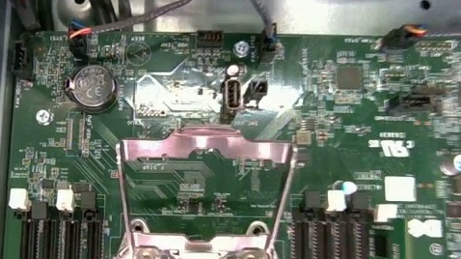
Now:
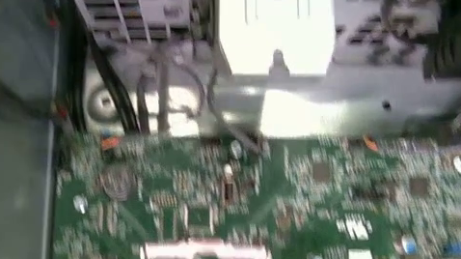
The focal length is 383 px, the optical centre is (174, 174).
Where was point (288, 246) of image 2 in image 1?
[309, 169]
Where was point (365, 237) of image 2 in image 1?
[404, 157]
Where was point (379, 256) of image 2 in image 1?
[423, 182]
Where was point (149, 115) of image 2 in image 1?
[133, 16]
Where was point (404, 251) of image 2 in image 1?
[454, 174]
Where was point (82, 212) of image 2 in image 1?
[47, 127]
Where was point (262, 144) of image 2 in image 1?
[275, 44]
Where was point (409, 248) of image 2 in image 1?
[460, 170]
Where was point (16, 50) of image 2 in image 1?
out of view
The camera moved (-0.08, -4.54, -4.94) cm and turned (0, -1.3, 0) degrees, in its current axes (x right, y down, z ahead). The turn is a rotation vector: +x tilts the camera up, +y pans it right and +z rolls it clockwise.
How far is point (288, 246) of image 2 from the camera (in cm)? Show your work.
Match in image 1: (309, 169)
Lens distortion: small
With the camera's turn undone = (309, 169) rotated by (0, 1.3, 0) degrees = (319, 169)
Parallax in y = 169 - 246 = -77 px
Pixels from centre = 169 - 174 = -5 px
Depth = (focal length · move down - pixels from centre · move ahead) / parallax = (383 · (-4.54) - (-5) · (-4.94)) / (-77) = (-1738.82 - 24.7) / (-77) = -1763.52 / (-77) = 22.9 cm
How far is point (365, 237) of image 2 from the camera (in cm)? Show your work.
Match in image 1: (404, 157)
Lens distortion: small
With the camera's turn undone = (404, 157) rotated by (0, 1.3, 0) degrees = (416, 157)
Parallax in y = 157 - 237 = -80 px
Pixels from centre = 157 - 174 = -17 px
Depth = (focal length · move down - pixels from centre · move ahead) / parallax = (383 · (-4.54) - (-17) · (-4.94)) / (-80) = (-1738.82 - 83.98) / (-80) = -1822.8 / (-80) = 22.8 cm
